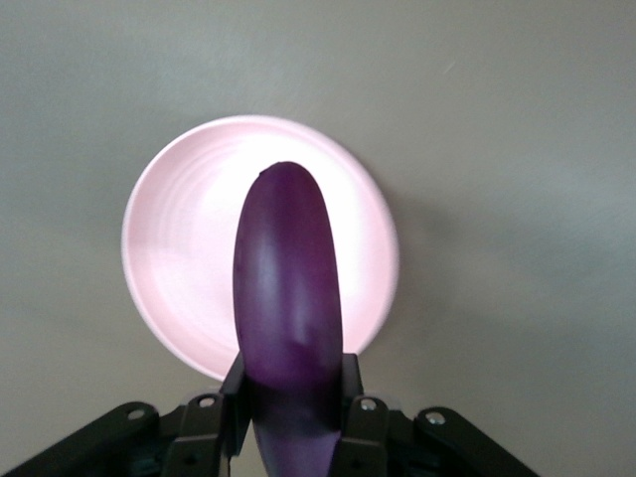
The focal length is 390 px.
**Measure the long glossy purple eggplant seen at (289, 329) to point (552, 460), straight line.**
around 299 mm

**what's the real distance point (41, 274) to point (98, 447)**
around 299 mm

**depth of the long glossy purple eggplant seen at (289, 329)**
around 122 mm

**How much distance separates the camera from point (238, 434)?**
around 130 mm

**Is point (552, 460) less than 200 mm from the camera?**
nope

